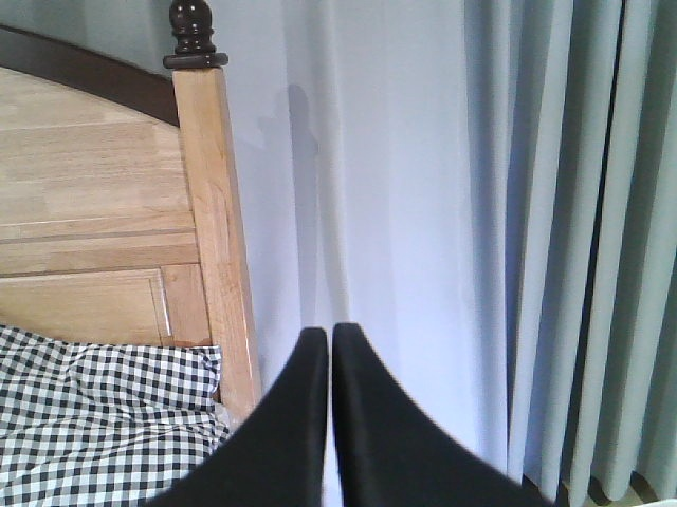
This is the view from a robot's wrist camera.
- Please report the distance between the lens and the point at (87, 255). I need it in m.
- It's roughly 0.765 meters from the lens.
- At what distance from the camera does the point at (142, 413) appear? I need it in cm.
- Depth: 80.2 centimeters.
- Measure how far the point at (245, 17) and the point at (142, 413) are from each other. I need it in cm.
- Close to 64.2 centimeters.
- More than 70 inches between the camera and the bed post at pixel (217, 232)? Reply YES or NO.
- NO
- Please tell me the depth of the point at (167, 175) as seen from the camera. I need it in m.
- About 0.745 meters from the camera.
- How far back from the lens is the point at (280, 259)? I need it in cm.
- The camera is 96.2 centimeters from the point at (280, 259).
